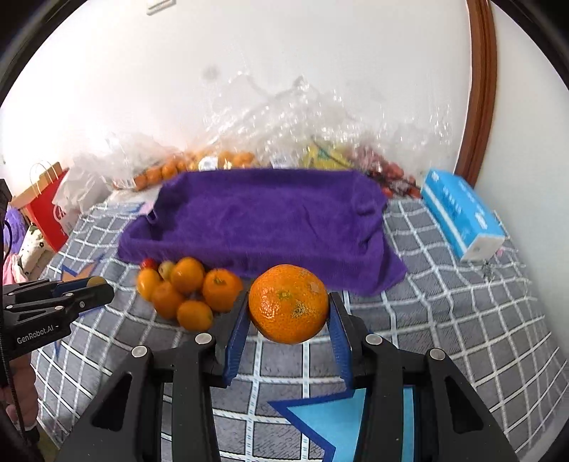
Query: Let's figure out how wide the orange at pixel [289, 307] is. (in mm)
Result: About 39 millimeters.
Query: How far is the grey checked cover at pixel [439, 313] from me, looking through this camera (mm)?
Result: About 184 millimeters.
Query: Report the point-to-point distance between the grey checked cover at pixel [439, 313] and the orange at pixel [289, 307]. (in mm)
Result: About 189 millimeters.
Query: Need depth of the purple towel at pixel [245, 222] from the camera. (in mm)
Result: About 315 millimeters.
